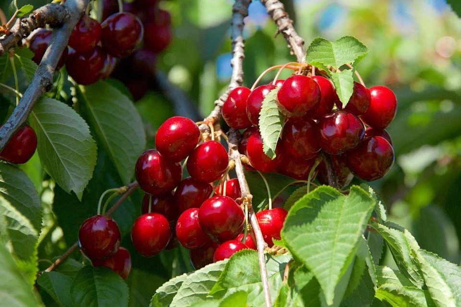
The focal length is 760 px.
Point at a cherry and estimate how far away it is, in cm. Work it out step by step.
Position in the image: (177, 138)
Edge pixels: (162, 154), (192, 120)
Size in pixels = √((192 − 162)² + (154 − 120)²) = 45 px
Actual size ≈ 2.3 cm
Distance from the camera = focal length × actual size ÷ size in pixels = 760 × 2.3 ÷ 45 = 38.8 cm
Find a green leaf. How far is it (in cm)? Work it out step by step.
Position in the image: (64, 145)
Edge pixels: (44, 98), (81, 198)
Size in pixels = √((81 − 44)² + (198 − 98)²) = 107 px
Actual size ≈ 5.6 cm
Distance from the camera = focal length × actual size ÷ size in pixels = 760 × 5.6 ÷ 107 = 39.8 cm
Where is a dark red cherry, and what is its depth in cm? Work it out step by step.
Position in the image: (371, 158)
Edge pixels: (350, 169), (392, 147)
Size in pixels = √((392 − 350)² + (169 − 147)²) = 47 px
Actual size ≈ 2.4 cm
Distance from the camera = focal length × actual size ÷ size in pixels = 760 × 2.4 ÷ 47 = 38.8 cm
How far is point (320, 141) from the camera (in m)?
0.373
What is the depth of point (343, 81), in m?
0.363
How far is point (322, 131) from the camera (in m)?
0.368
